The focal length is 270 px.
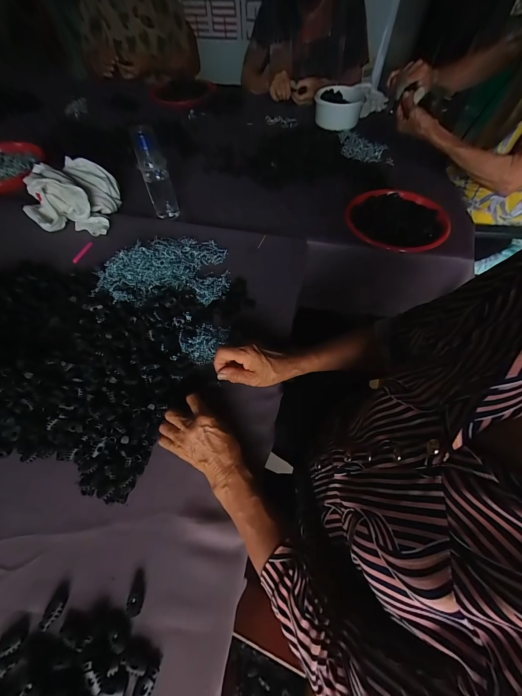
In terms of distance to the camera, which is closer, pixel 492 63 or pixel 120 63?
pixel 492 63

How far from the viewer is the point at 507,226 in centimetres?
69.7

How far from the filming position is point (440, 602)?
0.160m

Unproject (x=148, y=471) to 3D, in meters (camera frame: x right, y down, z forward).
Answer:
(-0.155, 0.170, 0.376)

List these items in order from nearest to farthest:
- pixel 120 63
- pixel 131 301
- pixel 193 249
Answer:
pixel 131 301 → pixel 193 249 → pixel 120 63

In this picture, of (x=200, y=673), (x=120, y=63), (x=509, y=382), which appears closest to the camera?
(x=509, y=382)

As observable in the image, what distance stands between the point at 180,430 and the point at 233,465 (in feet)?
0.268

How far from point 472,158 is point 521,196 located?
0.499ft

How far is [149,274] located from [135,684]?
0.569 m

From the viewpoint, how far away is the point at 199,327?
19.52 inches

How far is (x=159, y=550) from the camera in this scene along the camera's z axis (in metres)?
0.332

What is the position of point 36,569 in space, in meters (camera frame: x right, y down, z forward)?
(-0.265, 0.262, 0.324)

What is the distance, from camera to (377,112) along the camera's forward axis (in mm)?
1014

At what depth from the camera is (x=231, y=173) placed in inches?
31.50

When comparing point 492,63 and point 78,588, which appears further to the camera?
point 492,63

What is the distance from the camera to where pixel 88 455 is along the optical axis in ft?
1.221

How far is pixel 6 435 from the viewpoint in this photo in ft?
1.277

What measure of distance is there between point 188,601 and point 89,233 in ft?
2.335

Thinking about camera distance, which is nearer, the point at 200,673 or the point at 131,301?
the point at 200,673

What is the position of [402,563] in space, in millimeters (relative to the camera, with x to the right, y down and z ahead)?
(97, 148, 188)

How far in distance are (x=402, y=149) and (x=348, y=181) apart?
0.225 metres

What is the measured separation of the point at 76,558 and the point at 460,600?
0.394 metres

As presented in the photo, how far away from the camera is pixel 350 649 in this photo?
225mm
